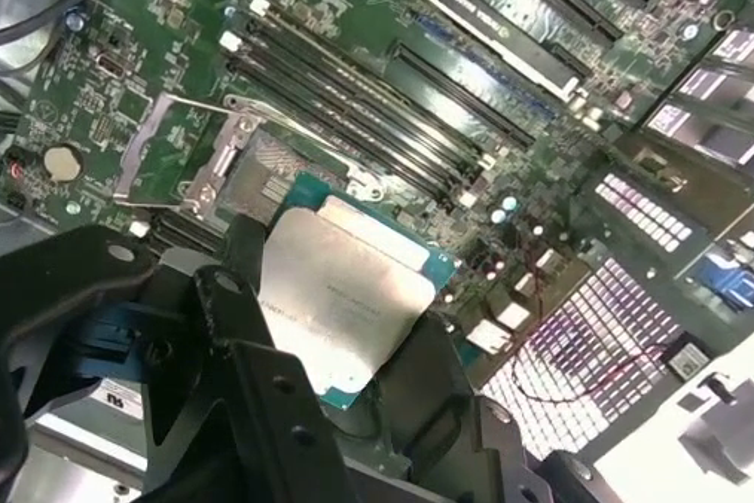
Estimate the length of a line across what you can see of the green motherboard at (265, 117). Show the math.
True size ≈ 33.9 cm
Opposite edges: (24, 117), (646, 117)
Apparent size = 646 - 24 = 622 px
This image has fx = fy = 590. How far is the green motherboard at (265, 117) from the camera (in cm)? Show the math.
Depth = focal length · true size / apparent size = 590 · 33.9 / 622 = 32.2 cm
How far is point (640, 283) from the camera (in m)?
0.287
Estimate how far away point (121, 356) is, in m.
0.103
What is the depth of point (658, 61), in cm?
29.8
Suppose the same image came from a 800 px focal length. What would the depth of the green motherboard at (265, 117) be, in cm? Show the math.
Depth = focal length · true size / apparent size = 800 · 33.9 / 622 = 43.6 cm
